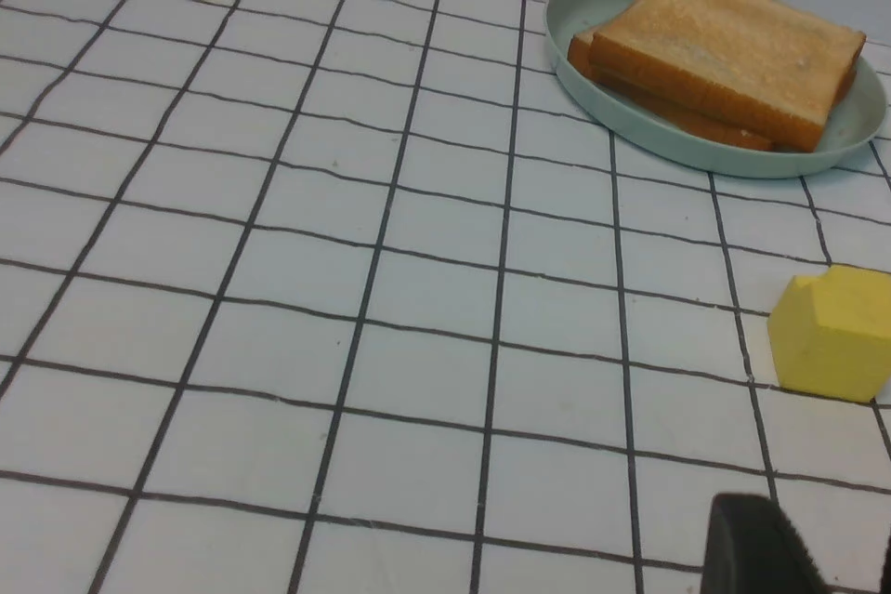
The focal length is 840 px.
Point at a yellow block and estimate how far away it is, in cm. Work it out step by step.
Location: (840, 336)
Opposite edges: (829, 398), (852, 267)
Span in the image = √((852 - 829)² + (398 - 267)²) = 133 px
Real span ≈ 4.9 cm
Depth = focal length · real span / span in the image = 840 · 4.9 / 133 = 30.9 cm
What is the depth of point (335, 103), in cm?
38.5
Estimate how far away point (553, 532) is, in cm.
24.9
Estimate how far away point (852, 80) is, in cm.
46.6
